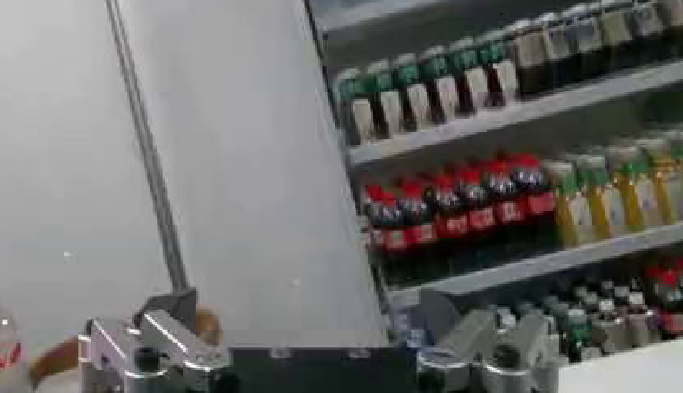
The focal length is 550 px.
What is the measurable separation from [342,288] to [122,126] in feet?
3.157

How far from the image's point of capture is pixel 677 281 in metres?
1.368

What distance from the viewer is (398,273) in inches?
54.44

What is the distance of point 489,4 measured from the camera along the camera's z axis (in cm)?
157.6

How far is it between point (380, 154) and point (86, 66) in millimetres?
1192

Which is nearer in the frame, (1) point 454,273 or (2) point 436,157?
(1) point 454,273

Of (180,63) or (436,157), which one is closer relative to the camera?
(436,157)

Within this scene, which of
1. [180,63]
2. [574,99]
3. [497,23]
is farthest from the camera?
[180,63]

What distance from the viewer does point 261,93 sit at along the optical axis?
1.876m

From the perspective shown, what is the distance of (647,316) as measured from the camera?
134.3 centimetres

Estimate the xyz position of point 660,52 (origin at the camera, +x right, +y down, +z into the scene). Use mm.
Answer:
(773, -355, 1402)

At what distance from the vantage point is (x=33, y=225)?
6.143 ft

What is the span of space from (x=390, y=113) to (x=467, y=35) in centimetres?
47.1

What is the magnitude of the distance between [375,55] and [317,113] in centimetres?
32.9

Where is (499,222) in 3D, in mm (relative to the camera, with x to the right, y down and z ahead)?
(369, 59, 1352)

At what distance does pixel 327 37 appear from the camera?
4.722 ft

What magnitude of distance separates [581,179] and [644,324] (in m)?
0.354

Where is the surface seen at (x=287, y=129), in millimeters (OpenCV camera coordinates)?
(-189, -232, 1876)

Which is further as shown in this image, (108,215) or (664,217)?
(108,215)

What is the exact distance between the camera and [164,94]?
1871mm

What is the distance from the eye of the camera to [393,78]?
135.9 cm

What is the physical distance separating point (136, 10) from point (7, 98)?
574 mm

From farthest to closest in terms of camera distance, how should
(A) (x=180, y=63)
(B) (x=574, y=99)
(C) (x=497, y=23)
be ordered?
(A) (x=180, y=63) → (C) (x=497, y=23) → (B) (x=574, y=99)
